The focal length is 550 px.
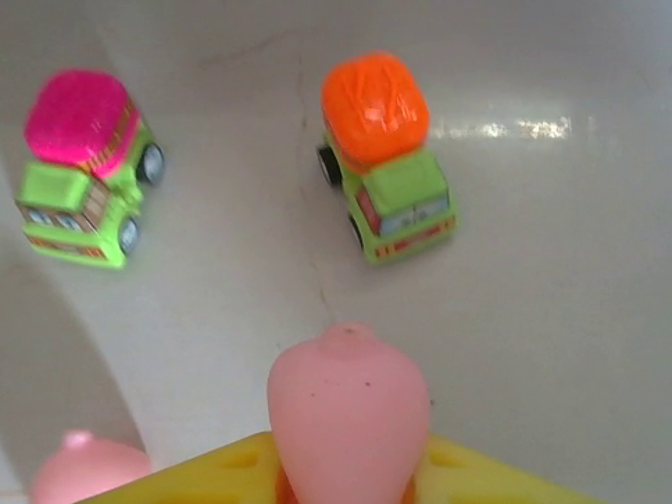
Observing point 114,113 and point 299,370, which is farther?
point 114,113

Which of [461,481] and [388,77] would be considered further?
[388,77]

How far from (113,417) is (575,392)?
134mm

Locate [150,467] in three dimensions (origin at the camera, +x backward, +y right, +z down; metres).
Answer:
(-0.151, -0.052, 0.060)

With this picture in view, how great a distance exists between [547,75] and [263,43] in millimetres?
97

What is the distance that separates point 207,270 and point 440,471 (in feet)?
0.365

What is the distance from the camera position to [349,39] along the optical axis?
18.8cm

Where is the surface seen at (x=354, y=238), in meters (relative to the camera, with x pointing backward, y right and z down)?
(-0.169, 0.006, -0.004)

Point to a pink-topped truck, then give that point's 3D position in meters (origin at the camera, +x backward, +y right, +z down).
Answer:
(86, 183), at (-0.147, -0.067, -0.018)

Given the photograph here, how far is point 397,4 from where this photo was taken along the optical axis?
191 mm

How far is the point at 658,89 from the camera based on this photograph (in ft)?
0.582

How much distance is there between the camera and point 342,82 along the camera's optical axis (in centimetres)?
14.4

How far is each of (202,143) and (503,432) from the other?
5.08 inches

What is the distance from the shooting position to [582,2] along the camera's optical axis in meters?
0.188

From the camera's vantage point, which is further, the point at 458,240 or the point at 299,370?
the point at 458,240

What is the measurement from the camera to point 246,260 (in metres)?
0.169

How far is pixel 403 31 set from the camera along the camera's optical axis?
18.8 cm

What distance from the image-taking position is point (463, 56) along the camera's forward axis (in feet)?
0.605

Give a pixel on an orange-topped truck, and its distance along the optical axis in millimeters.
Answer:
(383, 156), 141 millimeters
